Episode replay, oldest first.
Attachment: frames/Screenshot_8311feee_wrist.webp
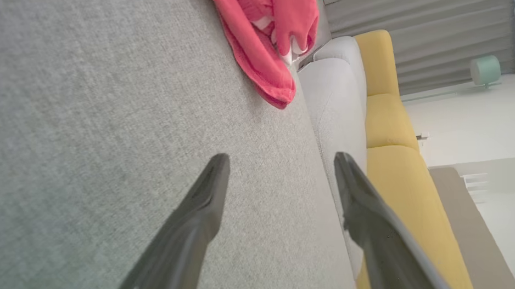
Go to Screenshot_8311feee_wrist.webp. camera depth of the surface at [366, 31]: 3.300 m
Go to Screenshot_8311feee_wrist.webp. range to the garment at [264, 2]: 0.194 m
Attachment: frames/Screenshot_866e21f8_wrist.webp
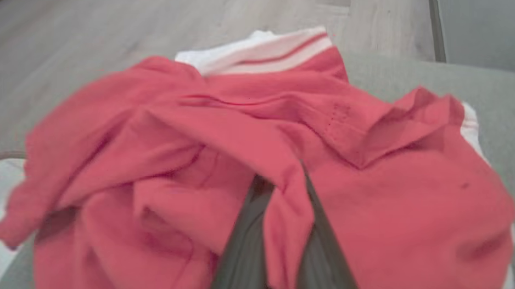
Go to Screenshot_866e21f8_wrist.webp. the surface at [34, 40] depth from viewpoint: 0.968 m
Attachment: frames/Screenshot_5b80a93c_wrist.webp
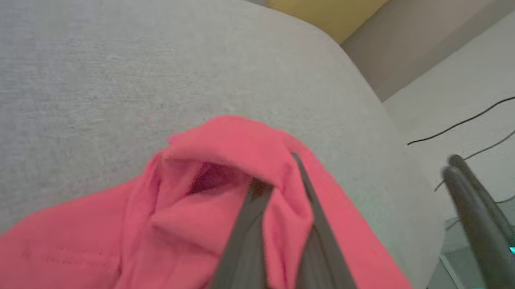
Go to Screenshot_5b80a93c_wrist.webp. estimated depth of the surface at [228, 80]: 0.293 m
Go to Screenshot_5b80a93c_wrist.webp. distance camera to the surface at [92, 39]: 0.221 m
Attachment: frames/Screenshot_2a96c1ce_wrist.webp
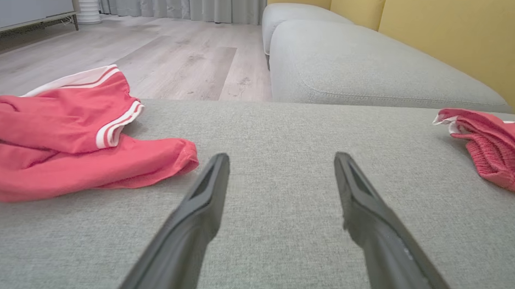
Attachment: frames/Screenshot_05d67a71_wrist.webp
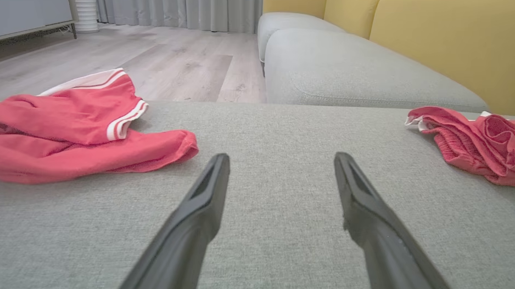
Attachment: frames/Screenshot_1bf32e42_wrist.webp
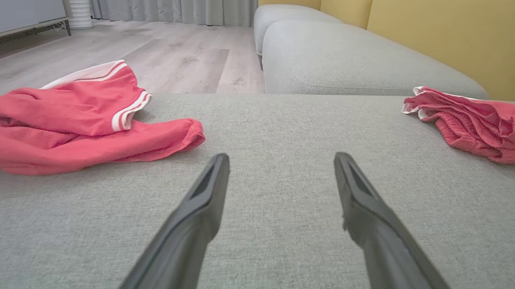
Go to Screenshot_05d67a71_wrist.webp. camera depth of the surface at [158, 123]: 0.362 m
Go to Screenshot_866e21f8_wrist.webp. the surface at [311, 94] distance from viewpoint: 0.132 m
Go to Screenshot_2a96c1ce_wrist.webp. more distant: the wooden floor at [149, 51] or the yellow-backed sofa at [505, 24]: the wooden floor
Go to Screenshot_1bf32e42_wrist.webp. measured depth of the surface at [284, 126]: 0.327 m
